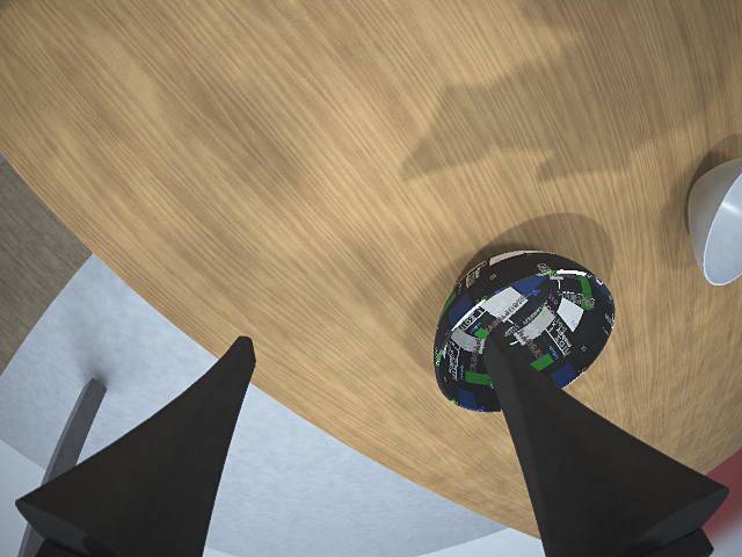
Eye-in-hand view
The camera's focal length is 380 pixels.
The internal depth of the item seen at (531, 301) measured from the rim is 0.052 metres.
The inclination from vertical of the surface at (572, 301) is 29°.
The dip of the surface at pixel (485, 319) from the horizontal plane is 0°.
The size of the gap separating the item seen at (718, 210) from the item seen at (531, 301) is 0.086 metres.
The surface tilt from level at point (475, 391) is 77°.
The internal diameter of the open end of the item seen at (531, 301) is 0.117 metres.
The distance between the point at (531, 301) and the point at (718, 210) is 0.152 metres.
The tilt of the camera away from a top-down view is 35°.
